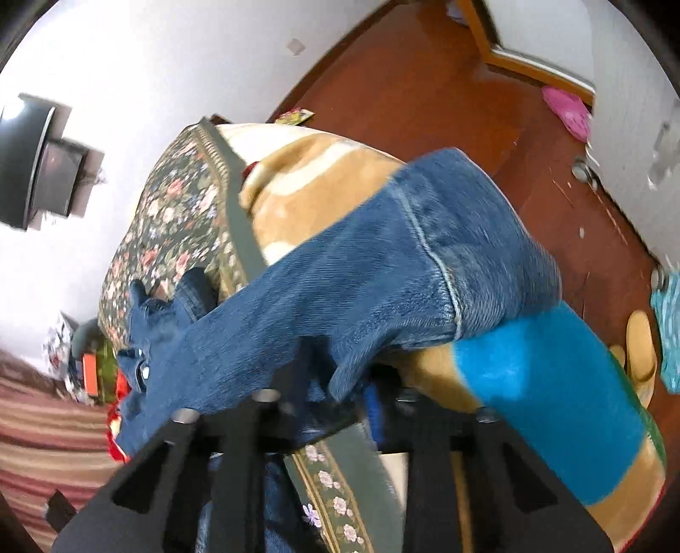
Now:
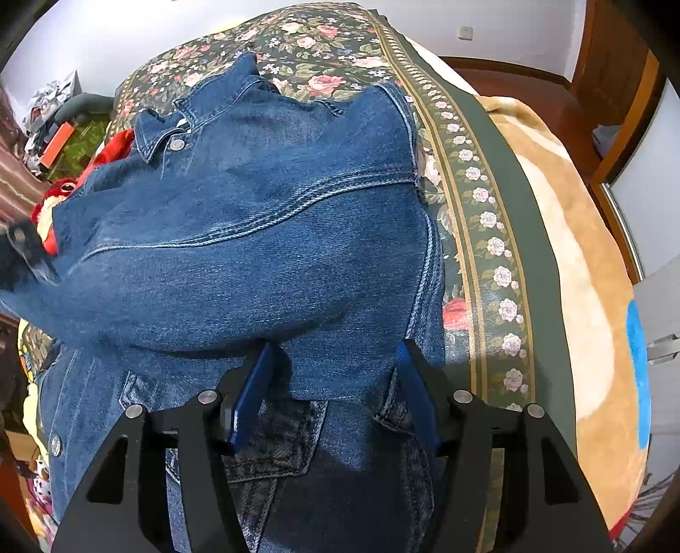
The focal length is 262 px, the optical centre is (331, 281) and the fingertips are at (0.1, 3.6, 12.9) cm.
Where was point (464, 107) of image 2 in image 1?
[234, 227]
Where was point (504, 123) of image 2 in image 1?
[263, 204]
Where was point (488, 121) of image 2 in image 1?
[249, 222]
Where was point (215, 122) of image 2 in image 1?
[151, 347]
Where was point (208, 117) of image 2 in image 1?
[147, 344]
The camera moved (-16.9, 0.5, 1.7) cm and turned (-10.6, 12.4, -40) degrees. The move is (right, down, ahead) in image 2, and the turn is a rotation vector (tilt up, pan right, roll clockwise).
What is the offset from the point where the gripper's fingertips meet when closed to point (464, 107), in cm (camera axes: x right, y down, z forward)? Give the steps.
In image 1: (234, 227)
Lens distortion: too large to triangulate
Estimated depth ≈ 16.4 cm
Right of the camera ≈ 11.2 cm
Down from the camera ≈ -14.6 cm
Offset = (right, down, depth) − fingertips = (11.2, -14.6, 16.4) − (0.1, 3.6, 12.9) = (11.1, -18.2, 3.5) cm
Would closing now pinch that exact spot? no
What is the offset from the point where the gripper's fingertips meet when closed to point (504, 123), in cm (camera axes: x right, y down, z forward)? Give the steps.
In image 1: (263, 204)
Lens distortion: too large to triangulate
Estimated depth ≈ 15.2 cm
Right of the camera ≈ 14.3 cm
Down from the camera ≈ -13.1 cm
Offset = (right, down, depth) − fingertips = (14.3, -13.1, 15.2) − (0.1, 3.6, 12.9) = (14.2, -16.7, 2.3) cm
Would closing now pinch that exact spot? no
